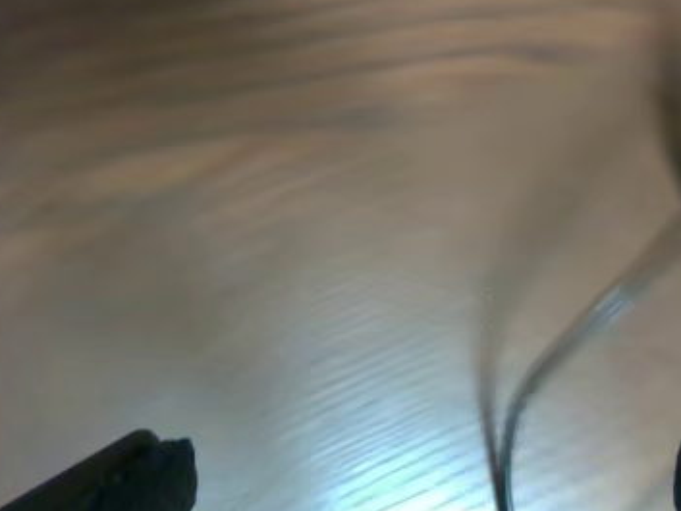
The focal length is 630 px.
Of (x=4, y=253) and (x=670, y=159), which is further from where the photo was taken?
(x=670, y=159)

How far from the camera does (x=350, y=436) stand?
0.794 feet

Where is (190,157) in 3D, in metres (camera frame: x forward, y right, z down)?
(0.233, -0.052, -0.035)

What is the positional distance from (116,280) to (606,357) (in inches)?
7.79

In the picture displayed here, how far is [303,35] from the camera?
24.0cm

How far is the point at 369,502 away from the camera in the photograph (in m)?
0.24

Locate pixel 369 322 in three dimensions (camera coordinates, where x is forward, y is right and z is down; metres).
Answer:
(0.244, 0.012, 0.026)

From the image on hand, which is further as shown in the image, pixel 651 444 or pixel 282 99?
pixel 651 444

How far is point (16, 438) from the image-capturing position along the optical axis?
0.22m

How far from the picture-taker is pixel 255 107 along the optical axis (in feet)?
0.78

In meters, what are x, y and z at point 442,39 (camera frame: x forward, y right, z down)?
(0.249, 0.042, -0.087)

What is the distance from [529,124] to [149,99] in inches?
5.79

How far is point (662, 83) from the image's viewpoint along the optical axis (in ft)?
0.87

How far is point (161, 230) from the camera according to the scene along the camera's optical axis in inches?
9.10

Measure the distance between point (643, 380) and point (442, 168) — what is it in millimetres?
132

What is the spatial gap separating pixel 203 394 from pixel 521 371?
4.92 inches

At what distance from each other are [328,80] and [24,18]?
0.10m

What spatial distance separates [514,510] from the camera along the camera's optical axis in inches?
9.96

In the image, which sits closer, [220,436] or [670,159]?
[220,436]

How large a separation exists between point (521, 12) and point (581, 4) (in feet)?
0.10

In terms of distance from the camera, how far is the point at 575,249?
258 millimetres
